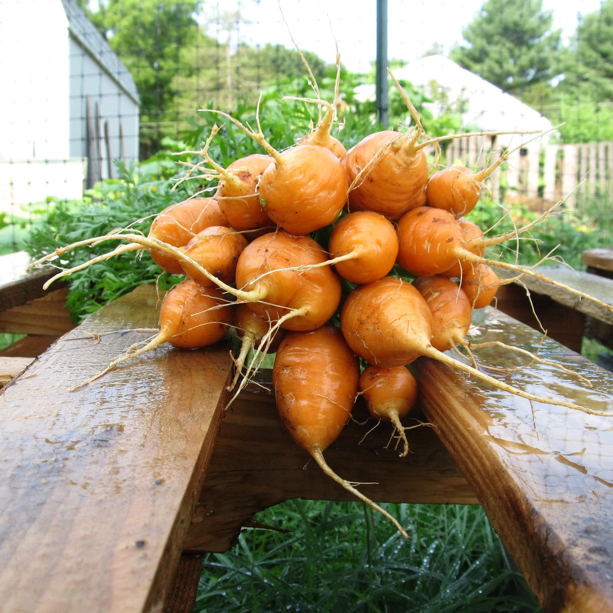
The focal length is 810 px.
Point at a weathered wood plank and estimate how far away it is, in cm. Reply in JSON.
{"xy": [293, 475], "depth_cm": 42.4}
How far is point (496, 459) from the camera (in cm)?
28.8
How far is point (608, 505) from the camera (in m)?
0.27
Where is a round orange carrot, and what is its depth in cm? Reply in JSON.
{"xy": [407, 332], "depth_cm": 34.9}
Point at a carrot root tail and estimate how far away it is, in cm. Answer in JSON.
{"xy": [353, 490], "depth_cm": 34.2}
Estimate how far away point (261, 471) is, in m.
0.42
